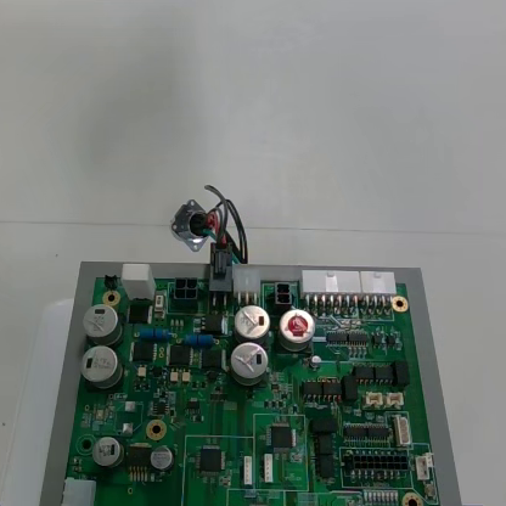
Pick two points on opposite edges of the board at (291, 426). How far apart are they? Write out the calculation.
Actual span ≈ 17.3 cm
Opposite edges: (74, 421), (427, 430)
Apparent span = √((427 - 74)² + (430 - 421)²) = 353 px
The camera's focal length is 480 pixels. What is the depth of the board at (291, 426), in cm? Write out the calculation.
Distance = focal length × actual span / apparent span = 480 × 17.3 / 353 = 23.5 cm
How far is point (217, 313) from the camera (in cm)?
25.8
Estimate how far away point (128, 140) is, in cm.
50.9
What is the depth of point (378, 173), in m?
0.48
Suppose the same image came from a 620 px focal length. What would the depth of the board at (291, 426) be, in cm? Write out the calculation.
Distance = focal length × actual span / apparent span = 620 × 17.3 / 353 = 30.4 cm
